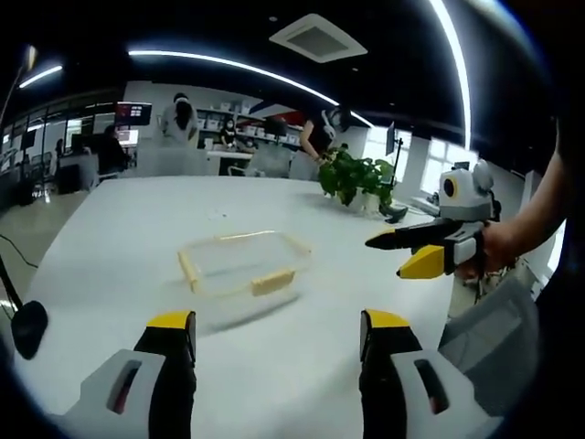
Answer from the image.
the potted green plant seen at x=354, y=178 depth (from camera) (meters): 0.753
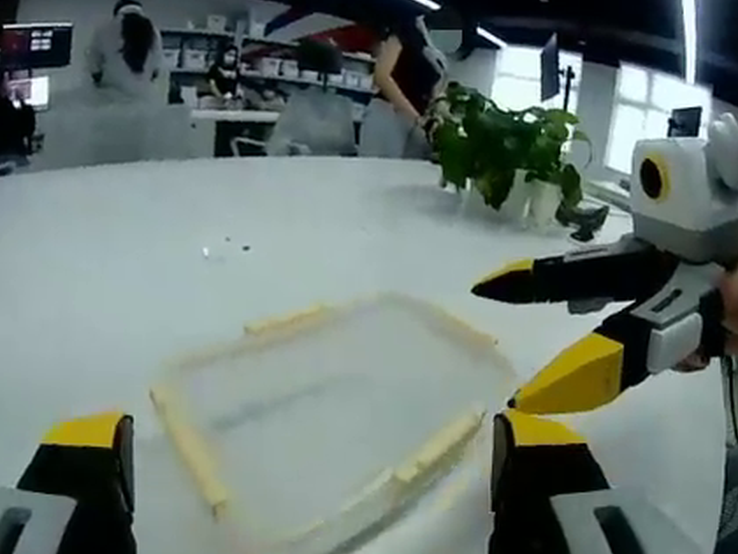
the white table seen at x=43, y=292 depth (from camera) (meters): 0.266
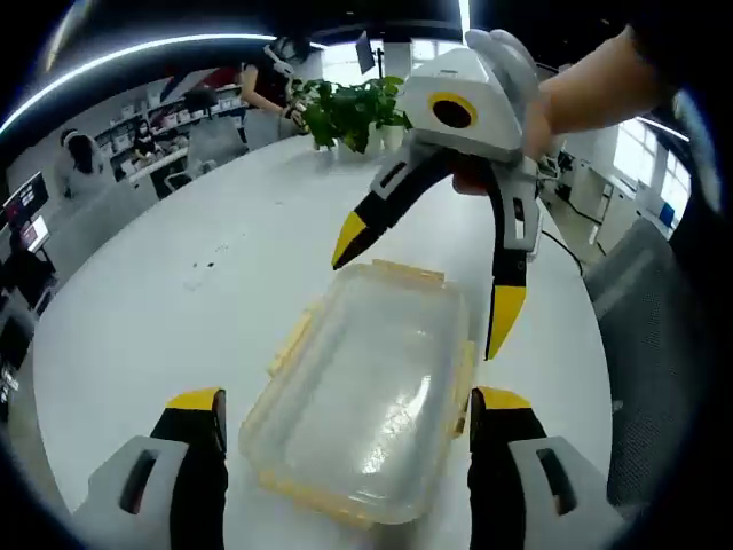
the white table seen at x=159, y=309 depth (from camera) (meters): 0.260
